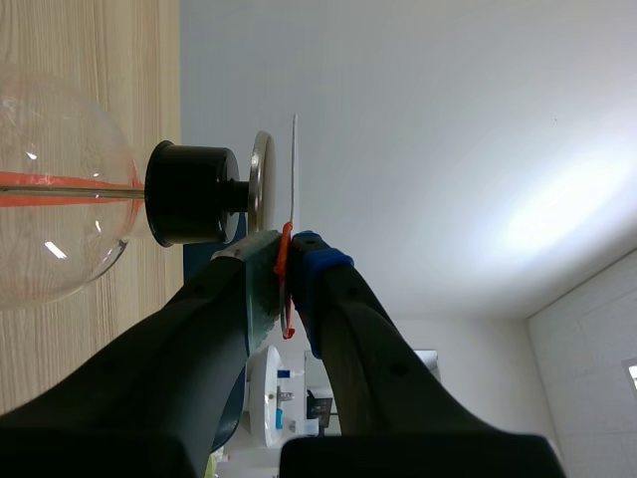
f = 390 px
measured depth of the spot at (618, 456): 2.01 meters
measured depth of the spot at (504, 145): 1.34 meters
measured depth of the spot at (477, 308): 2.66 meters
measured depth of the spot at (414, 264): 2.12 meters
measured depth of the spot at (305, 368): 2.82 meters
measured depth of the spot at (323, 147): 1.36 meters
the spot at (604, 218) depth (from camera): 1.70 meters
